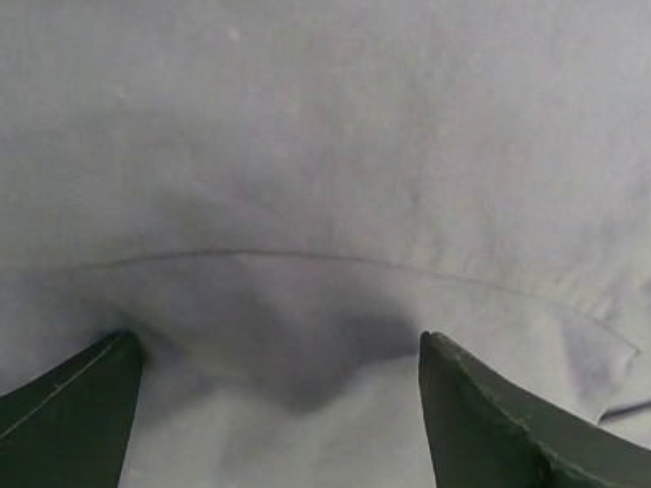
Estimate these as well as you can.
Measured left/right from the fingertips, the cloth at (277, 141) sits 1 millimeter right.
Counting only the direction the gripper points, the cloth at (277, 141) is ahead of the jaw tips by 28 millimeters.
